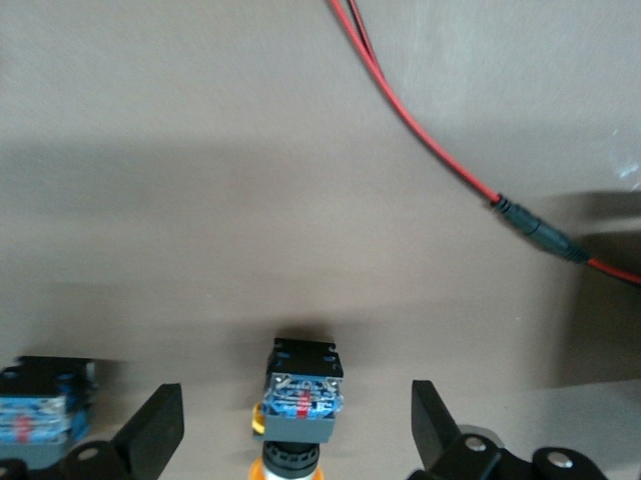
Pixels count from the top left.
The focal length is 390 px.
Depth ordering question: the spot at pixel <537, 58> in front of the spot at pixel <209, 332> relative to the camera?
Yes
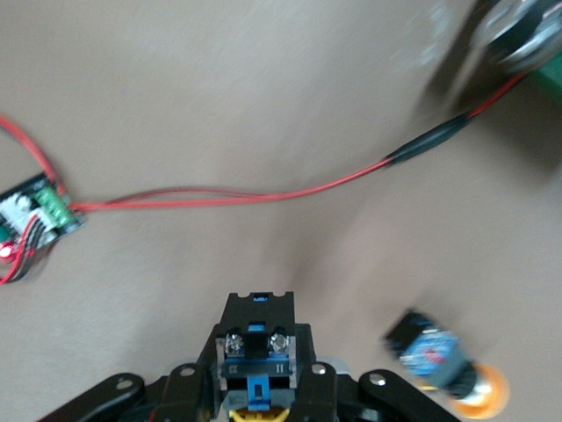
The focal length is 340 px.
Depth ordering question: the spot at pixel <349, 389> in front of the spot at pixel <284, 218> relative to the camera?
Yes
